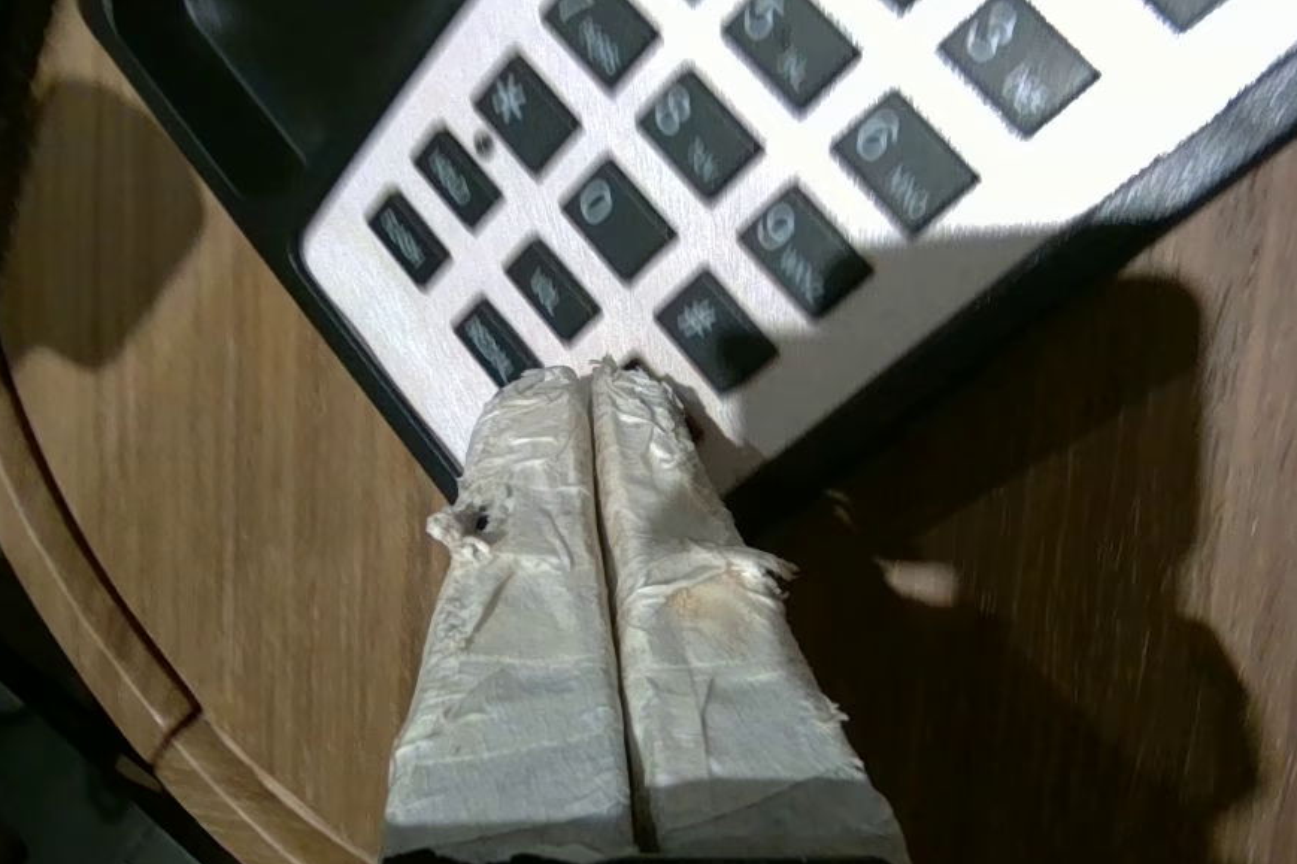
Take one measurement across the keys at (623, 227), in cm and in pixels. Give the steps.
True size ≈ 1.4 cm
Opposite edges: (585, 183), (651, 258)
Size in pixels = √((651 − 585)² + (258 − 183)²) = 100 px
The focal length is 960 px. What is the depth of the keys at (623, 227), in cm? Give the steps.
Distance from the camera = focal length × true size / size in pixels = 960 × 1.4 / 100 = 13.4 cm
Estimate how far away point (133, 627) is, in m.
0.225
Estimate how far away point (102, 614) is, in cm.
22.6
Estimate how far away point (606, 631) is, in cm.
8.4
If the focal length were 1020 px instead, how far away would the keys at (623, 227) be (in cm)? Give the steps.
Distance from the camera = focal length × true size / size in pixels = 1020 × 1.4 / 100 = 14.3 cm
